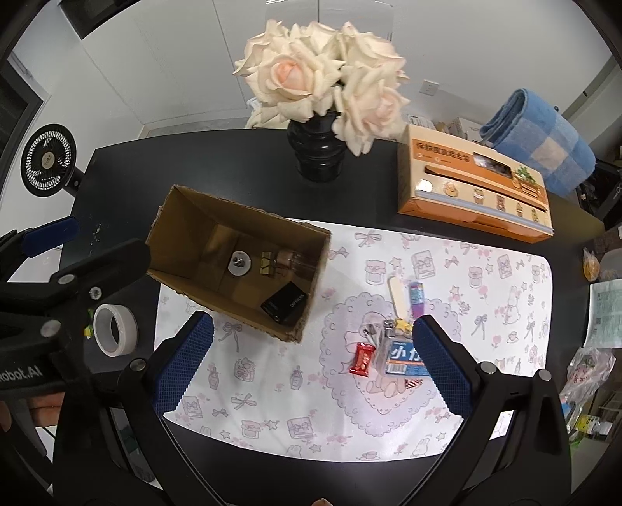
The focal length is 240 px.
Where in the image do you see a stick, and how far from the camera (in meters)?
(397, 297), 0.330 meters

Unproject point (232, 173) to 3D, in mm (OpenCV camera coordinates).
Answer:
(-141, -128, 393)

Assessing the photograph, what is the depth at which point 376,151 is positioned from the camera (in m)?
0.395

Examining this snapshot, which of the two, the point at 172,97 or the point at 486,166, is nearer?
the point at 486,166

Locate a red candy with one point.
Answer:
(362, 358)

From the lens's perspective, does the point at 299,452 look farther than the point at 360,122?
Yes

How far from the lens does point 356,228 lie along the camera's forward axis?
1.189 ft

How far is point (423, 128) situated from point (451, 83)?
0.951 metres

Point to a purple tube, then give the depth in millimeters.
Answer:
(417, 299), 320 millimeters

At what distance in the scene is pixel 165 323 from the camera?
33.3 centimetres

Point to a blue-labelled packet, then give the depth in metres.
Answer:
[404,360], 0.276 metres

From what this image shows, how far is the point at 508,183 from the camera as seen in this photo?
0.304 metres

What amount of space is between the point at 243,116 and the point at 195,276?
1.299m

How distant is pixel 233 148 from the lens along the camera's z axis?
0.407 m

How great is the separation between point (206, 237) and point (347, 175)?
250 mm

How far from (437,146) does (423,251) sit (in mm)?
172

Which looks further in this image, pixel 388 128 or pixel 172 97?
pixel 172 97

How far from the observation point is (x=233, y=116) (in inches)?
50.41

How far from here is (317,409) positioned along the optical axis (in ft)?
0.988

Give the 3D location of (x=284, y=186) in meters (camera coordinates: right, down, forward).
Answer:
(-0.045, -0.099, 0.383)

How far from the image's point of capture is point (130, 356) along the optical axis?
319mm
